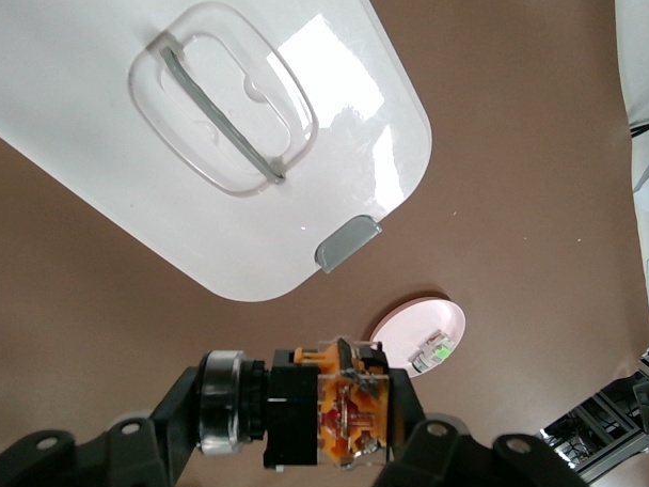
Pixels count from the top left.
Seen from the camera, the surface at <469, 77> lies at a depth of 49.7 centimetres.
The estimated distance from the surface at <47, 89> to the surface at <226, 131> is 10.8 centimetres.
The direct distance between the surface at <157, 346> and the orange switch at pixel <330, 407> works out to 48.7 centimetres.
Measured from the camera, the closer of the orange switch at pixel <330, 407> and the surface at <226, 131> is the orange switch at pixel <330, 407>.
